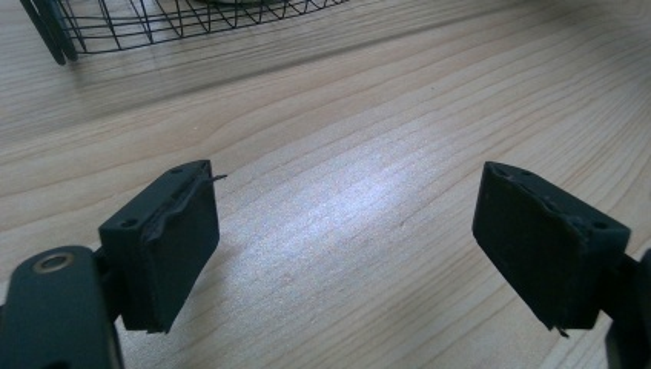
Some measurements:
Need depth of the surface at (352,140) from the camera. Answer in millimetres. 149 mm
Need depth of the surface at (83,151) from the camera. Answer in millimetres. 124 mm
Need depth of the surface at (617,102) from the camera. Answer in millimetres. 202 mm
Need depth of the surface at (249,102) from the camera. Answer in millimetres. 150 mm
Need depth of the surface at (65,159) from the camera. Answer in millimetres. 122 mm
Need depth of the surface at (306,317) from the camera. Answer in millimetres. 109 mm
